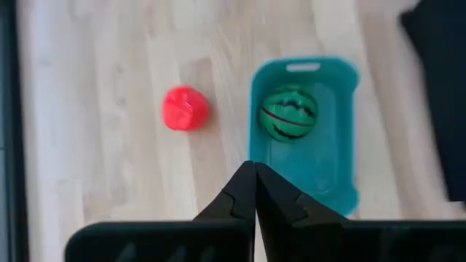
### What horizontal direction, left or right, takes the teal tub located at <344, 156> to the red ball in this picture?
left

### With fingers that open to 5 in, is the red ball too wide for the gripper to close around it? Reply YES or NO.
NO

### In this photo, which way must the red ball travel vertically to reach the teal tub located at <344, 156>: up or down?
down

